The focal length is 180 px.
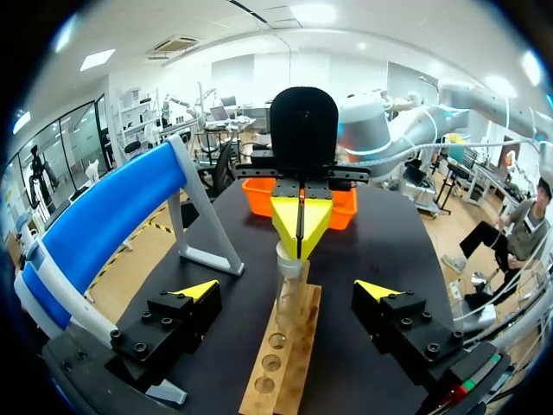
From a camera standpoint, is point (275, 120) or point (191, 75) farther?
point (191, 75)

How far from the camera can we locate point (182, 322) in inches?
2.29

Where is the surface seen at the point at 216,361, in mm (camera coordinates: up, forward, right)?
(-232, 209, -110)

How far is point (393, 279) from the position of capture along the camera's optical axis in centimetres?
33.7

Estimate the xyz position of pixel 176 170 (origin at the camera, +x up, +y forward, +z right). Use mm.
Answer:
(63, 215, -149)

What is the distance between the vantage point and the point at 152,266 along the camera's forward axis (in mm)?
1214

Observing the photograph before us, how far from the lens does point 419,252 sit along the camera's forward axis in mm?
393

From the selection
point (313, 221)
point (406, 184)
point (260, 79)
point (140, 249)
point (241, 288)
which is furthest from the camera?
point (260, 79)

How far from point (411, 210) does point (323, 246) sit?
39.9 cm

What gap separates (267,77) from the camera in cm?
416.7

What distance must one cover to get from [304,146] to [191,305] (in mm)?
165

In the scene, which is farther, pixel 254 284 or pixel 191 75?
pixel 191 75

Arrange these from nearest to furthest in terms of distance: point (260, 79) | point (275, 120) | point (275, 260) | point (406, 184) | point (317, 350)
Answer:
1. point (275, 120)
2. point (317, 350)
3. point (275, 260)
4. point (406, 184)
5. point (260, 79)

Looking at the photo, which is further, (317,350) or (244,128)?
(244,128)

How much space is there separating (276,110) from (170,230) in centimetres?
184.2

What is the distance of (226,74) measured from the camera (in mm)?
4319

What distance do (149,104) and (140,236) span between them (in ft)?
12.64

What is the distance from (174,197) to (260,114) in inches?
210.92

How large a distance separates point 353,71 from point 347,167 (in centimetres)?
523.4

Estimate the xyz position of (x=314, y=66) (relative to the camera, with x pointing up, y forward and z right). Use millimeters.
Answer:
(4006, 3622, 766)

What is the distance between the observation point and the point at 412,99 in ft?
3.33

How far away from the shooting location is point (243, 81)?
4.39 metres

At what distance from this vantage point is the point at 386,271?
13.97 inches
